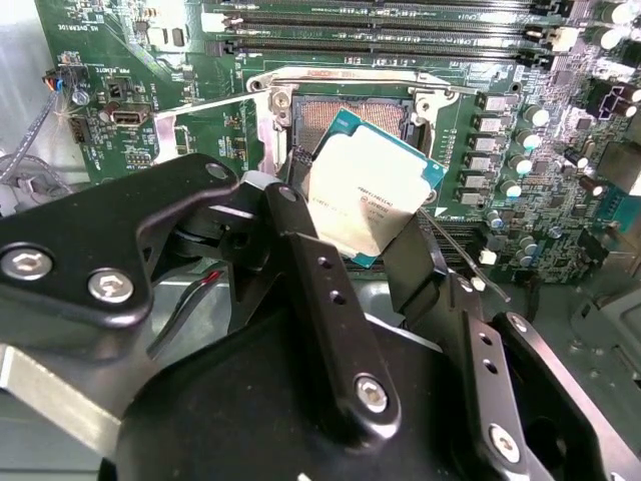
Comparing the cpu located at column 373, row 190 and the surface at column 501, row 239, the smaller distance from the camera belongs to the cpu located at column 373, row 190.
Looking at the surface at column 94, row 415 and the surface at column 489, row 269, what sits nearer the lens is the surface at column 94, row 415.
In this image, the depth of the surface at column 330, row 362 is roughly 6.6 cm.
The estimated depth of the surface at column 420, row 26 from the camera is 17.6 cm.
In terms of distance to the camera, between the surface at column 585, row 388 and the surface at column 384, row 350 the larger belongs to the surface at column 585, row 388.
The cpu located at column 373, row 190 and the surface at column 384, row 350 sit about 7.3 cm from each other.
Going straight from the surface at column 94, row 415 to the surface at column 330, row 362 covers 3.6 cm.
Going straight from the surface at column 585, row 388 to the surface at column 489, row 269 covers 7.6 cm.
